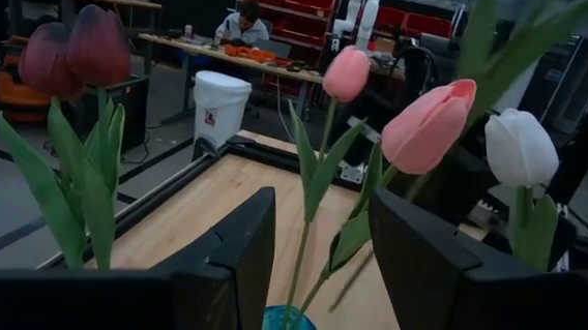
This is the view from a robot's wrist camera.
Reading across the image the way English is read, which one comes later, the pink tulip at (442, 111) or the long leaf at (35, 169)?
the pink tulip
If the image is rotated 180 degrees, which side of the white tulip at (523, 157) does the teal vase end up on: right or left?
right
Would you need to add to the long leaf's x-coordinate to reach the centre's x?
yes
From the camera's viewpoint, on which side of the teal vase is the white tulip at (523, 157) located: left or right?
right
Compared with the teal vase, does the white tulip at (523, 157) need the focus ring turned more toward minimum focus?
yes
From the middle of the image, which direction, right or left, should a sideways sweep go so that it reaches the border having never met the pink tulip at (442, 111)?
left
